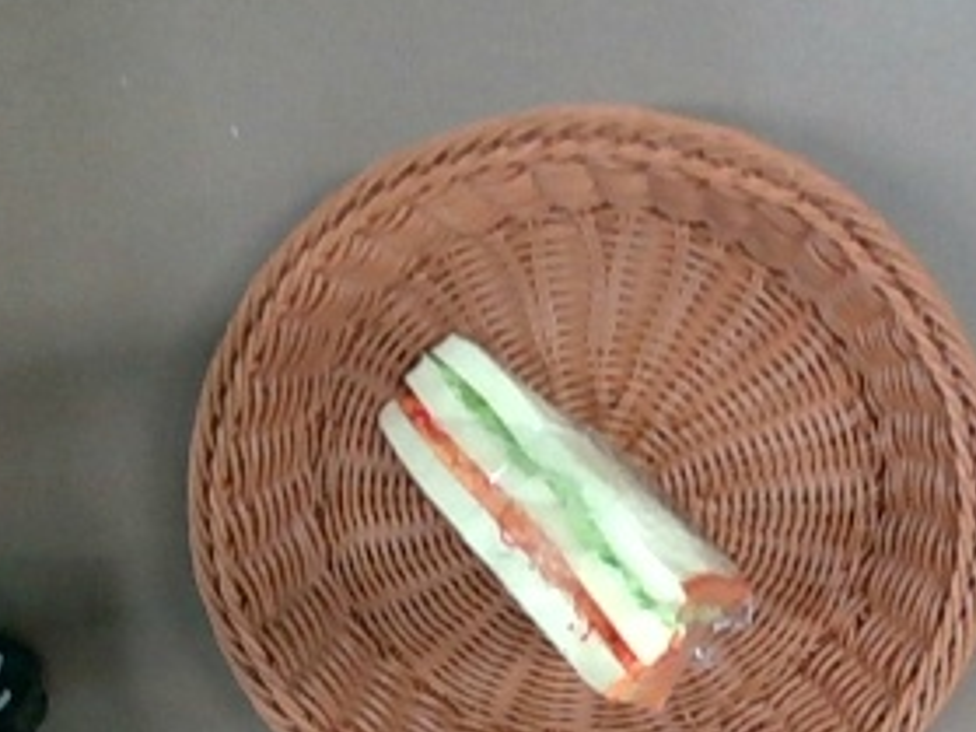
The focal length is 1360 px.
### Two boxes are each made to snugly fit one item, the sandwich or the basket at <673, 274>. Which box is made for the sandwich, the bigger box or the smaller box?
the smaller box

### Which is less likely to get stuck when fed through a small hole, the basket at <673, 274> or the sandwich?
the sandwich

